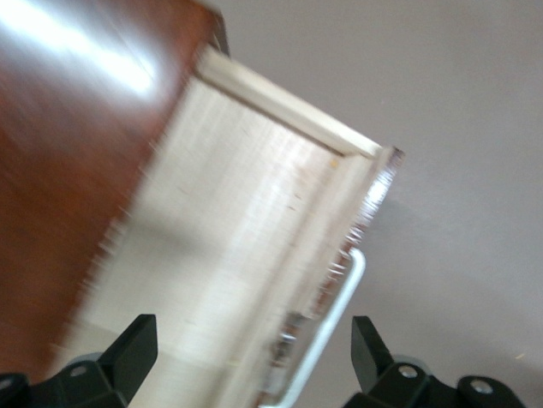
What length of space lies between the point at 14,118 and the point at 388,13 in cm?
41.2

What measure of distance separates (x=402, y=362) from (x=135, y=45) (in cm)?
20.5

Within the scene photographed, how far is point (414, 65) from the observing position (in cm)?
41.9

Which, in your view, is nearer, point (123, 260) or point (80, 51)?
point (80, 51)

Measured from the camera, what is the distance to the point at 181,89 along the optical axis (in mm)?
196

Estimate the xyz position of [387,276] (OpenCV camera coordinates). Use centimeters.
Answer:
(15.6, 9.7, 44.2)

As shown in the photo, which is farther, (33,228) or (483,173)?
(483,173)

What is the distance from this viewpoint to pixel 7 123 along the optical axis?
0.19 meters

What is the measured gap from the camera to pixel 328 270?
239mm

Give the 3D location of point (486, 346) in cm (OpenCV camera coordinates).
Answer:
(30.6, 20.2, 46.1)

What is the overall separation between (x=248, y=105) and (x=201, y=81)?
45 mm

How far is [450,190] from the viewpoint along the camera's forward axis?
0.44 m

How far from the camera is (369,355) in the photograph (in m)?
0.12

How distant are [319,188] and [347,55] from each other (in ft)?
0.69

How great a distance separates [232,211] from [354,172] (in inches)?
4.38

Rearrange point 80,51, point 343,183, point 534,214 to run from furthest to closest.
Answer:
1. point 534,214
2. point 343,183
3. point 80,51

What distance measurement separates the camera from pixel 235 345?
12.46 inches

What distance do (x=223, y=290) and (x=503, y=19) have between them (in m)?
0.48

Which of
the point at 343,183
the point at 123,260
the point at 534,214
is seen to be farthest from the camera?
the point at 534,214

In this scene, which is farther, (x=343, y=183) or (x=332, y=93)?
(x=332, y=93)

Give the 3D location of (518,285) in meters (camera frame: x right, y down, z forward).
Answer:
(0.347, 0.115, 0.457)

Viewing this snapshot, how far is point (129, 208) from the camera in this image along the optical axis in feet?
0.67

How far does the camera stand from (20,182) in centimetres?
19.2
